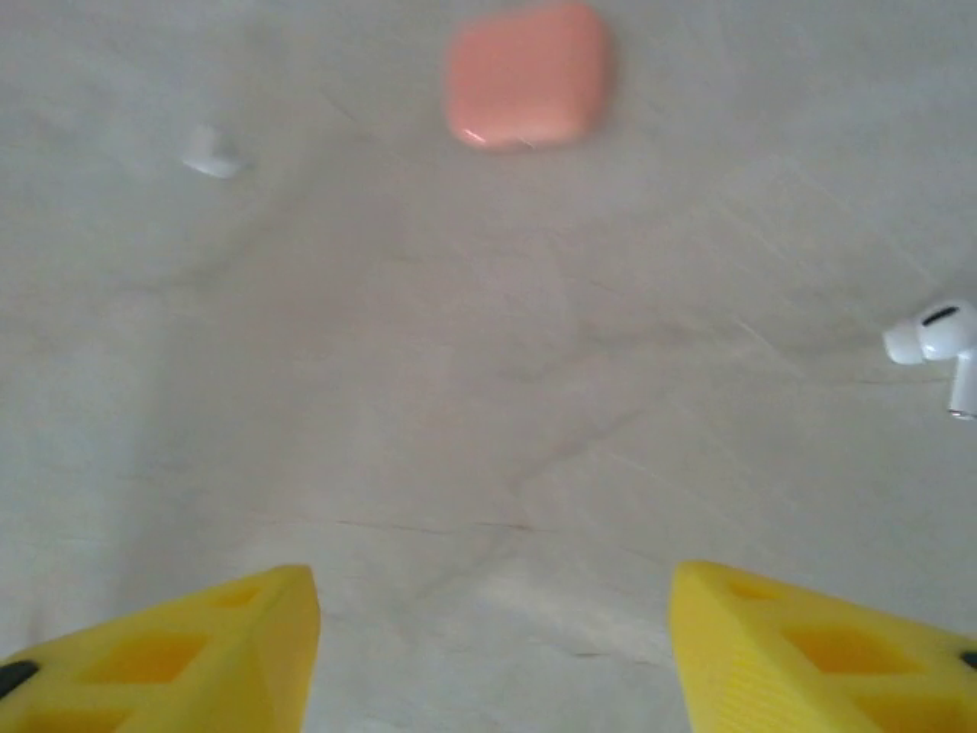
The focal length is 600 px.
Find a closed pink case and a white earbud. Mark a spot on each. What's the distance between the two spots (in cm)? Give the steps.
Closed pink case: at (530, 74), depth: about 20.4 cm
White earbud: at (935, 341), depth: about 16.2 cm
Offset across the image: about 14.2 cm
Depth offset = 20.4 - 16.2 = 4.2 cm
Total distance = sqrt(offset across the image^2 + depth offset^2) = sqrt(14.2^2 + 4.2^2) = 14.8 cm
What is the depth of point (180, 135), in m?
0.329
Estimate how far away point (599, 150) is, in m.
0.214
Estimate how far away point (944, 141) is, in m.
0.166
